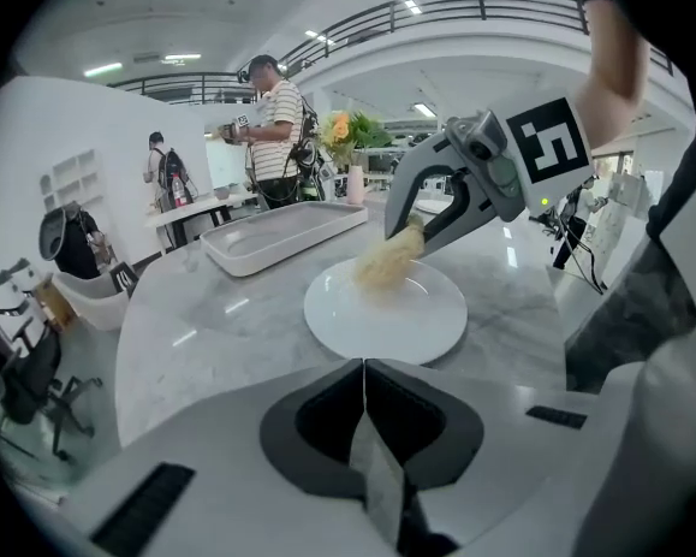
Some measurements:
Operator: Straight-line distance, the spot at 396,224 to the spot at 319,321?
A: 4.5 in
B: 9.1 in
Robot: A
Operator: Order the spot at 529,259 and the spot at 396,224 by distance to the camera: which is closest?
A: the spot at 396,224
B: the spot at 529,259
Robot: A
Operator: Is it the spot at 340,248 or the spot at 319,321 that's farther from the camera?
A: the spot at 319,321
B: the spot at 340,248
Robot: B
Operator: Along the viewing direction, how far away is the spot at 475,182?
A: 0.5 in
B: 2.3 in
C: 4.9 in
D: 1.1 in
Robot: C
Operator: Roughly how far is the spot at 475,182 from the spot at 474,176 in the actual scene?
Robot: 0.2 in.
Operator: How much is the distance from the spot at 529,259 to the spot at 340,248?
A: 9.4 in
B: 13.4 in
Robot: B
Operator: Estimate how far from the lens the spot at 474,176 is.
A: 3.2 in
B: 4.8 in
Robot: B
